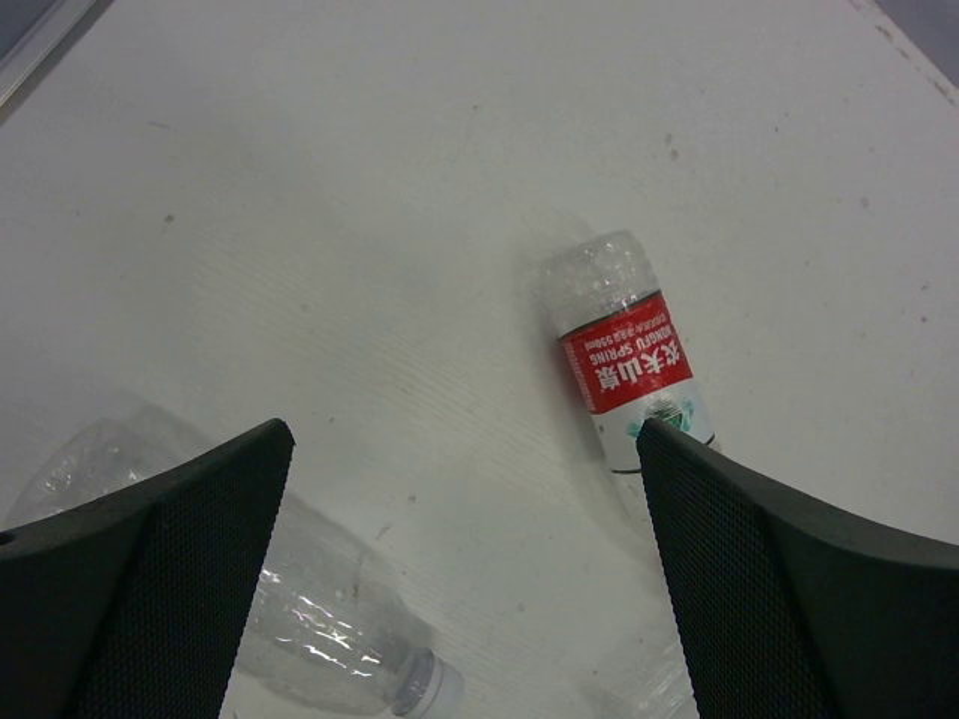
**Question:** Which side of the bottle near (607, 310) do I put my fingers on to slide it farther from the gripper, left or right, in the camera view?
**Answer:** left

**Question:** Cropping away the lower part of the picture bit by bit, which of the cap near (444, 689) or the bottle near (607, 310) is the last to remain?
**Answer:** the bottle

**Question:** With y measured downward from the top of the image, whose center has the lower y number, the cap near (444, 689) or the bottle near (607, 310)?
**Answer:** the bottle

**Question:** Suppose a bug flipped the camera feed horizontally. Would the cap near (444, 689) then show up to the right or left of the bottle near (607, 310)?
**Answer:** right

